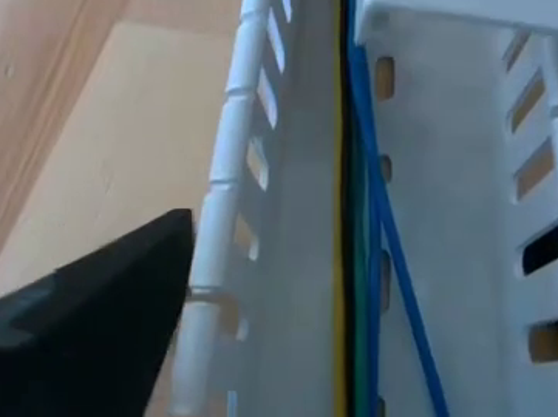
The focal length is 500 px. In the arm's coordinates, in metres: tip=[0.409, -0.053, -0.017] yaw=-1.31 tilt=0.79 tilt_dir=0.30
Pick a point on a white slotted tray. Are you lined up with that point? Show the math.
White slotted tray: pixel (255, 366)
Spot straight below the gripper: (366, 233)
Offset right in the image ≈ -0.023 m
Offset up in the image ≈ -0.027 m
Image right, in the arm's axes = (cos(yaw), sin(yaw)) = (cos(-1.31), sin(-1.31)) = (0.258, -0.966)
Image up, in the arm's axes = (-sin(yaw), cos(yaw)) = (0.966, 0.258)
Move = offset right × image right + offset up × image up = -0.023 × (0.258, -0.966) + (-0.027) × (0.966, 0.258) = (-0.032, 0.015) m
New position = tip + move = (0.409, -0.053) + (-0.032, 0.015) = (0.377, -0.038) m
Length of the move = √((-0.032)² + 0.015²) = 0.035 m
Lined up (within 0.02 m)? 0.035 ≥ 0.02, so no
